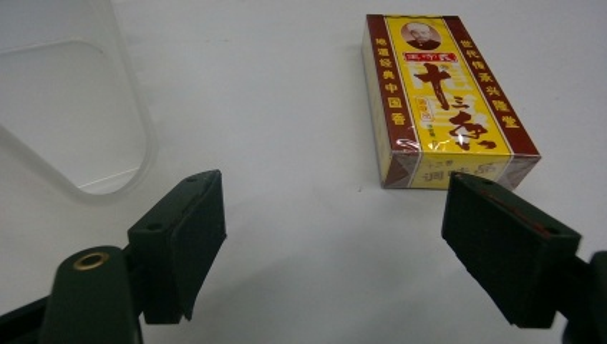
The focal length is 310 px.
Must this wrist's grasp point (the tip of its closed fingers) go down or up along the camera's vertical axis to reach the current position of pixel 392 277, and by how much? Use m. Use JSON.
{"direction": "down", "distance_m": 0.032}

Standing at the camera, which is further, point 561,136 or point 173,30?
point 173,30

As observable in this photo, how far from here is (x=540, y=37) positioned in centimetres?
22.3

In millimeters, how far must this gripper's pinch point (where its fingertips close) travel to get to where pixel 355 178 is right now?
36

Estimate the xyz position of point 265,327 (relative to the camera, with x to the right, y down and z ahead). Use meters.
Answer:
(-0.013, 0.053, 0.106)

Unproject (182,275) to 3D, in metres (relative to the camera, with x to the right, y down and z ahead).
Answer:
(-0.026, 0.023, 0.067)

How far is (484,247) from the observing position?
0.079 meters

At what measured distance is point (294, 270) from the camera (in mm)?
119

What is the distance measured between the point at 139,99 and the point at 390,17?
6.32 inches

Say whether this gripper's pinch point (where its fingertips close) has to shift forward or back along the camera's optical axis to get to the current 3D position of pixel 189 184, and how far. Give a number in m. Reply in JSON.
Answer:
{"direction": "back", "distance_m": 0.028}

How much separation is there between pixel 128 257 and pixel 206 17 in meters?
0.233

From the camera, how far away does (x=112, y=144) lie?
16.1cm

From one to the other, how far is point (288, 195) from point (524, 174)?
3.93 inches

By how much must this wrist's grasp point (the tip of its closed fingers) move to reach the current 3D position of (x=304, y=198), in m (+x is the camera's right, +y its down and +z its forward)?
(-0.009, 0.004, 0.026)

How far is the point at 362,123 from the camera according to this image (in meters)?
0.169

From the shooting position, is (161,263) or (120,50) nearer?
(161,263)

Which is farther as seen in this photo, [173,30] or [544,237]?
[173,30]

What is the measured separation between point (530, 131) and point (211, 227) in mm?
171

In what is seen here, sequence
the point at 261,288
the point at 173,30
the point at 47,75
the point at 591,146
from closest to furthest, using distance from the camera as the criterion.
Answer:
the point at 261,288, the point at 591,146, the point at 47,75, the point at 173,30

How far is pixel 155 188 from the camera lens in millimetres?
143

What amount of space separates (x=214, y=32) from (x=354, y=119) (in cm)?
13.6

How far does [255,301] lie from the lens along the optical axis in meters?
0.111

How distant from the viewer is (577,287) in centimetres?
6.0

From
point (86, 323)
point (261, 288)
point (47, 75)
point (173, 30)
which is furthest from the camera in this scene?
point (173, 30)

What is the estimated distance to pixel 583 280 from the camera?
2.35 inches

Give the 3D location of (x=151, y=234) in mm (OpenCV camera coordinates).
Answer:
(-31, 12, 62)

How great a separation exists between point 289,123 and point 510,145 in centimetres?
10.2
